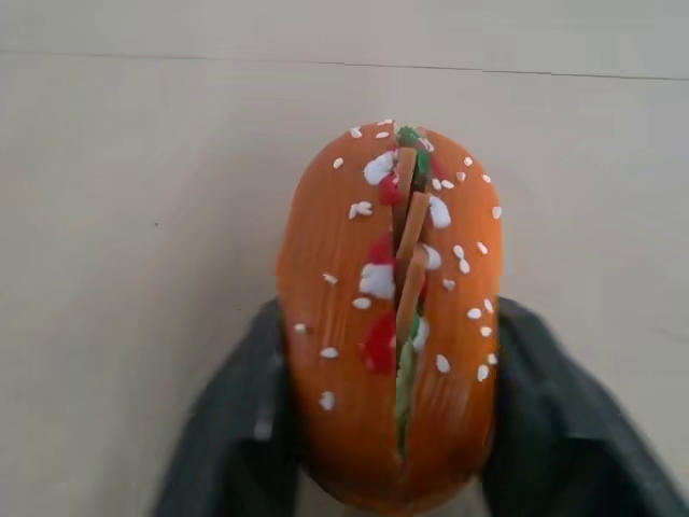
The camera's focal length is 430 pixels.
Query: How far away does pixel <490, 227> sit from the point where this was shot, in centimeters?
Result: 7.9
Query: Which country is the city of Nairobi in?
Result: Nairobi is in Kenya.
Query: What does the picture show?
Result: A toy-like hot dog or sandwich with an orange bun and white seeds is between two dark gripper fingers above a pale surface.
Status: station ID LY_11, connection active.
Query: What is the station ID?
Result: LY_11
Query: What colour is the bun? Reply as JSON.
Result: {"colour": "orange"}
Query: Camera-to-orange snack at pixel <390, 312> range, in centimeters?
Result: 6.5
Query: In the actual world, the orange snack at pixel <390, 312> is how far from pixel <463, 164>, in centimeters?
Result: 3.7
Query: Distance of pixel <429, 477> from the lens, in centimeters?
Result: 6.4
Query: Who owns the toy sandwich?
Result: The photo can't tell me who owns it.
